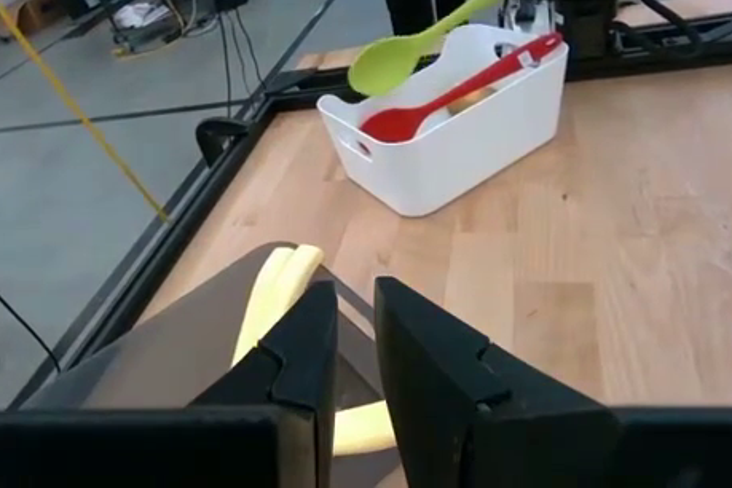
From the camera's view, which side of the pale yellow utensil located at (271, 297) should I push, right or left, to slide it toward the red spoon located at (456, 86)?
left
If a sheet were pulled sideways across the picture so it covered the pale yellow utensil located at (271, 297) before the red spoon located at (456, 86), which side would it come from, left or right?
left
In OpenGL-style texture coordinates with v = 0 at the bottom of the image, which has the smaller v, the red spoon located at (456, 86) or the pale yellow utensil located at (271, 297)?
the pale yellow utensil
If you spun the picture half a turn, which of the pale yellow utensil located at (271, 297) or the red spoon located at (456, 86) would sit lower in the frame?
the red spoon
